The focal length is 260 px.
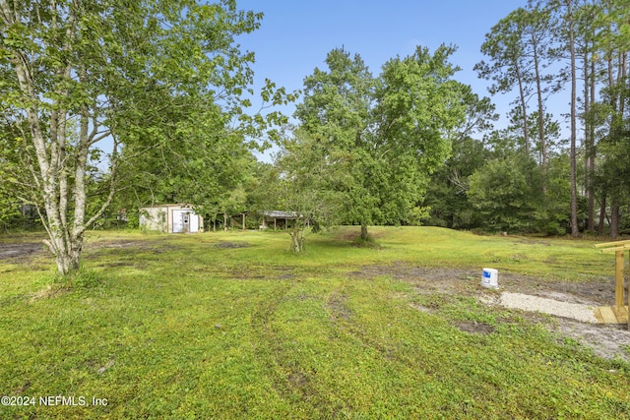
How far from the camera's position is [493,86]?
26719mm

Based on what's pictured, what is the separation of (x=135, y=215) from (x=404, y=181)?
12158mm

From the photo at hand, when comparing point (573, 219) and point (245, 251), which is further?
point (573, 219)

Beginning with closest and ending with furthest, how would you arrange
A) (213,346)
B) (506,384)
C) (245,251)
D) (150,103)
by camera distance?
(506,384)
(213,346)
(150,103)
(245,251)

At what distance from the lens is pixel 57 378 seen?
3043mm

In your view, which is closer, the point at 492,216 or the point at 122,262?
the point at 122,262

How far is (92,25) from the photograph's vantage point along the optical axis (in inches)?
179

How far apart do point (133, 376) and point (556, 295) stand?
8555 mm

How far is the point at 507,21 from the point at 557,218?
707 inches

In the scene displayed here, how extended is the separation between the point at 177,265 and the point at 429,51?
1642 centimetres

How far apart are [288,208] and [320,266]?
3.19 metres

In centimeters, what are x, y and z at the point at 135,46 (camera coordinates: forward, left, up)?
(578, 399, 362)

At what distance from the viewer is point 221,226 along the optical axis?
98.2ft

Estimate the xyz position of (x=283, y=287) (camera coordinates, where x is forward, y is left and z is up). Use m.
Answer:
(6.88, 0.84, -2.05)

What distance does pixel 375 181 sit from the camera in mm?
13992

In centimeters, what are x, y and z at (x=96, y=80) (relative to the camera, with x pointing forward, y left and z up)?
(549, 460, 274)

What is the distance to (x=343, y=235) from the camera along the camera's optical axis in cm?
2056

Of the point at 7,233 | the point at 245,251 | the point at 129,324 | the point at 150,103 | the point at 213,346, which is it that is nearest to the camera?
the point at 213,346

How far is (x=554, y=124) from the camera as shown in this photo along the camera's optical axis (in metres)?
28.2

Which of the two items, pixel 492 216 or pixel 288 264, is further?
pixel 492 216

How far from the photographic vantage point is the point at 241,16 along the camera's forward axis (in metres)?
6.82

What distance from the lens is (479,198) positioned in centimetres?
2452

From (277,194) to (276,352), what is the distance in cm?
840
